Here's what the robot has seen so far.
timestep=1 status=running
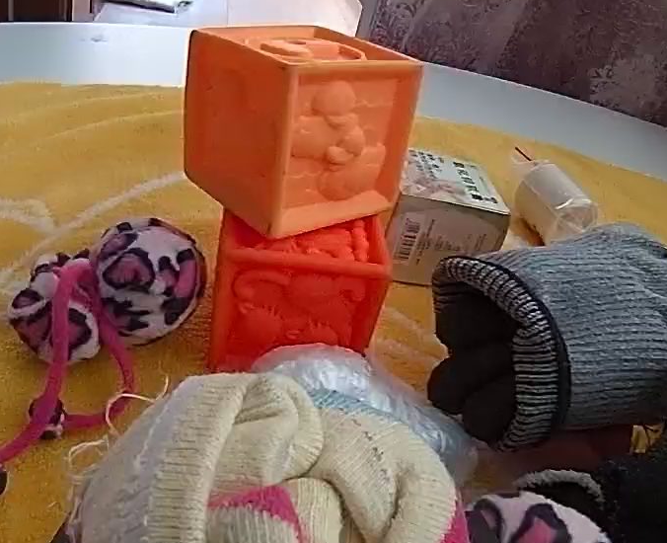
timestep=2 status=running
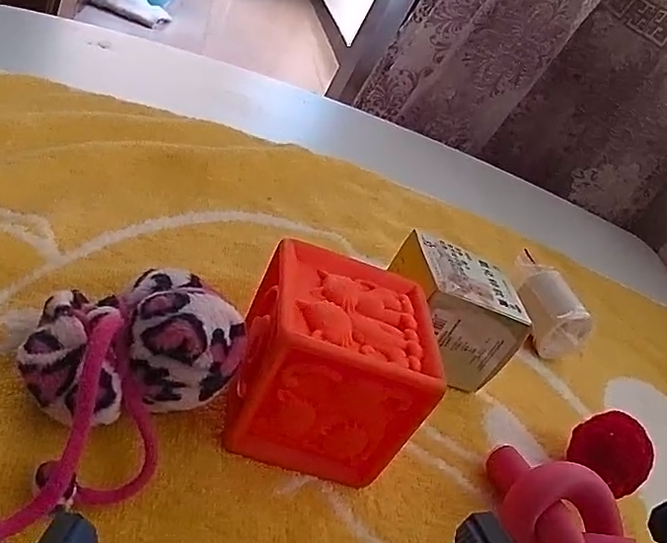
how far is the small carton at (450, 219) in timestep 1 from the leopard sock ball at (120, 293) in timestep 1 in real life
136 millimeters.

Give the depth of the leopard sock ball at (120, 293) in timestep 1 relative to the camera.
177 millimeters.

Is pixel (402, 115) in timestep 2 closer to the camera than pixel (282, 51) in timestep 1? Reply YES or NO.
NO.

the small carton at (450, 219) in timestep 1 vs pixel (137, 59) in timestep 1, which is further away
Pixel (137, 59) in timestep 1.

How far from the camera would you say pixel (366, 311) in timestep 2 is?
189 millimeters.

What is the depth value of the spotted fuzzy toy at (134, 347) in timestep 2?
156 millimeters.

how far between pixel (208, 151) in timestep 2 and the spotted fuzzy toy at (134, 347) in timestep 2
182 millimeters.

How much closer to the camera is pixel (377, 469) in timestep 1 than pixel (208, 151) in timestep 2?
223 millimeters.

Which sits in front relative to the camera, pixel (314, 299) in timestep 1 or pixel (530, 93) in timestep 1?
Pixel (314, 299) in timestep 1.

